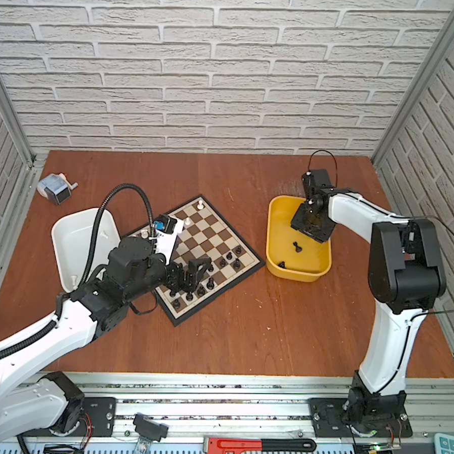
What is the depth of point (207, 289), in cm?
92.5
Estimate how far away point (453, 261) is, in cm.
92.9
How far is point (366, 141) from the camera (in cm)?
124.7
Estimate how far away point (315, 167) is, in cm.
125.4
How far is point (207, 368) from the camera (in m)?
0.82
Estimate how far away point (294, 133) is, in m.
1.22
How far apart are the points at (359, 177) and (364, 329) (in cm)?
53.6
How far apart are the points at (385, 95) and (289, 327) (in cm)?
75.2
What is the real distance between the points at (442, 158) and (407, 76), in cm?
26.5
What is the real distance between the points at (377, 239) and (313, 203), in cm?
22.4
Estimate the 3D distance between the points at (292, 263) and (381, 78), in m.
0.60
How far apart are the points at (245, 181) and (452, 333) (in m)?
0.68
